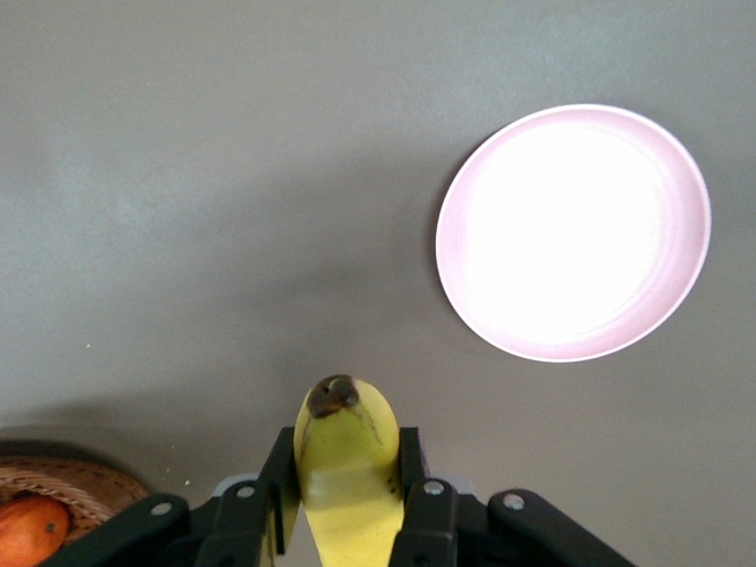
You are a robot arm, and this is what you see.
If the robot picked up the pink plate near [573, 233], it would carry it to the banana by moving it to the left in the frame.
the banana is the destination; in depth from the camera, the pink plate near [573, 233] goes closer
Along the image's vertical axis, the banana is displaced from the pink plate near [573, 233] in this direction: down.
